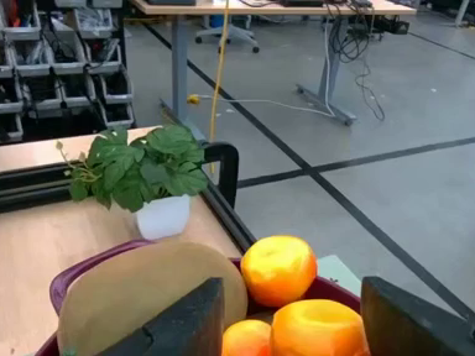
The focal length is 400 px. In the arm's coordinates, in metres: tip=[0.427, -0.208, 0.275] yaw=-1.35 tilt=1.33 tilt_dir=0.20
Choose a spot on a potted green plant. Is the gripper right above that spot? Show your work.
Potted green plant: pixel (140, 173)
Spot straight below the gripper: (288, 312)
Error right in the picture: about -0.121 m
Error up in the picture: about 0.307 m
Picture right, in the arm's axes = (cos(yaw), sin(yaw)) = (cos(-1.35), sin(-1.35)) = (0.219, -0.976)
Picture up, in the arm's axes = (-sin(yaw), cos(yaw)) = (0.976, 0.219)
Move = error right * picture right + error up * picture up = -0.121 * (0.219, -0.976) + 0.307 * (0.976, 0.219) = (0.273, 0.185) m
Target = tip + move = (0.427, -0.208) + (0.273, 0.185) = (0.700, -0.023) m
Length of the move = sqrt(0.273^2 + 0.185^2) = 0.330 m
Lined up (within 0.02 m)? 0.330 >= 0.02, so no
